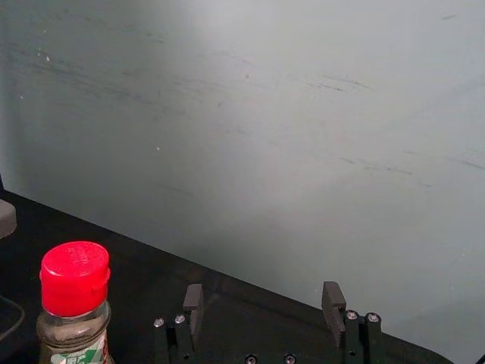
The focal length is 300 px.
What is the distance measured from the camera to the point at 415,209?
594 mm

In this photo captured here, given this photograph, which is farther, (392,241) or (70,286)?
(392,241)

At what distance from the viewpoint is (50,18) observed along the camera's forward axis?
0.682 metres

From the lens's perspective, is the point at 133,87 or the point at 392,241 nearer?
the point at 392,241

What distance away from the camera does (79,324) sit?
0.143 m

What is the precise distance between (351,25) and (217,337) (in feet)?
1.777

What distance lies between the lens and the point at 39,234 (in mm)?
423

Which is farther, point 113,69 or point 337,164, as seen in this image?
point 113,69

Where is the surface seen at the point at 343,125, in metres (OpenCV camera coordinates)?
(0.199, -0.112, 0.584)

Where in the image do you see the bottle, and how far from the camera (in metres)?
(74, 304), 0.136 metres

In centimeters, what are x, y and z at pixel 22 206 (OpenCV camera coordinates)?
(-36.5, 4.0, 49.1)

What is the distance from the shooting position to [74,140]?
76.8 cm

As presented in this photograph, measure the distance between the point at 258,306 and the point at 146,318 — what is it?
13.0 centimetres

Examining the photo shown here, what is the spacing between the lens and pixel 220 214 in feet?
2.361

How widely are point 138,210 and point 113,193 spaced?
8.4 cm

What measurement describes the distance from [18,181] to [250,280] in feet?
2.404

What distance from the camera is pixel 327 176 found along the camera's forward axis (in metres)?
0.624

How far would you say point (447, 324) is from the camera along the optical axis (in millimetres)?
649
